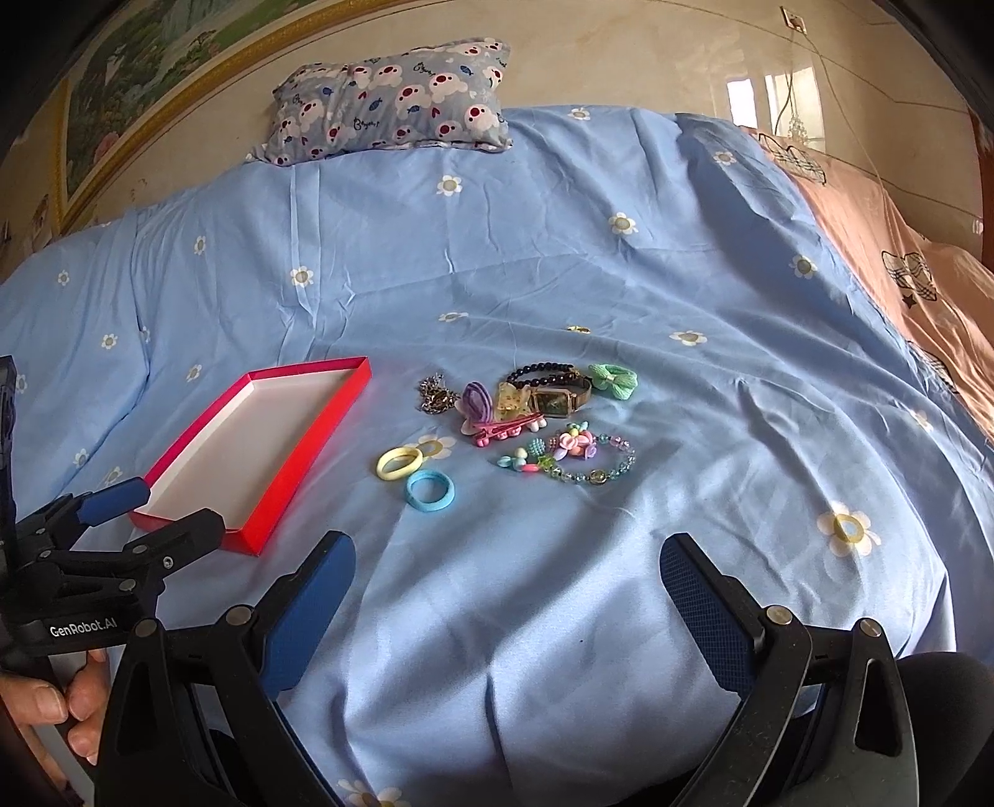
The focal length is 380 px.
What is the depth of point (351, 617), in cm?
17.2
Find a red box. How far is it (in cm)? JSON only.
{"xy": [243, 458], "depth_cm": 34.0}
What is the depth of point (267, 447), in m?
0.352
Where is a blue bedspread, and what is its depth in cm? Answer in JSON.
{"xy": [505, 653], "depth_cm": 15.2}
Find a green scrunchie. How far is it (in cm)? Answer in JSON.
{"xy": [609, 377], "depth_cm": 32.4}
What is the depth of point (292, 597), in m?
0.071
